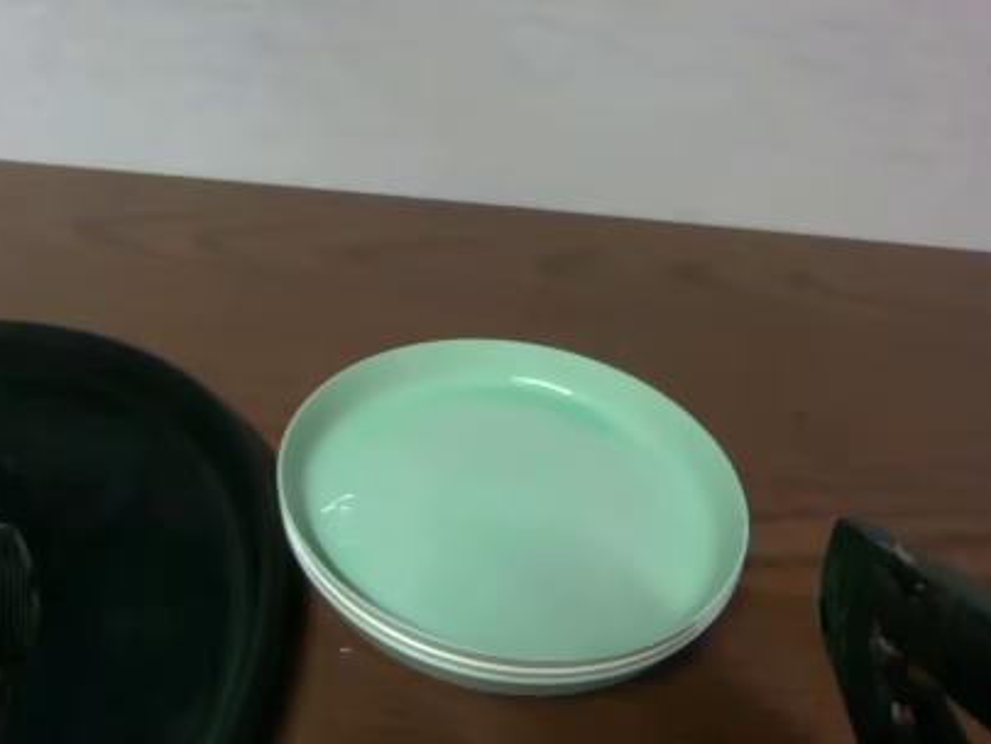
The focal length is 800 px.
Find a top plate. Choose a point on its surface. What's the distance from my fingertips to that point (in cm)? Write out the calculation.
Where the fingertips would meet: pixel (409, 592), depth ≈ 9.5 cm
Top plate: pixel (512, 498), depth ≈ 33.6 cm
Ahead = object depth - fingertip depth = 33.6 - 9.5 = 24.1 cm
Right of the fingertips ≈ 4.3 cm
Down from the fingertips ≈ 4.9 cm
Total distance = √(ahead² + right² + down²) = √(24.1² + 4.3² + 4.9²) = 25.0 cm
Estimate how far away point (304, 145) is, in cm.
61.8
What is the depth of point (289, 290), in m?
0.498
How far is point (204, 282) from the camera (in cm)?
50.3
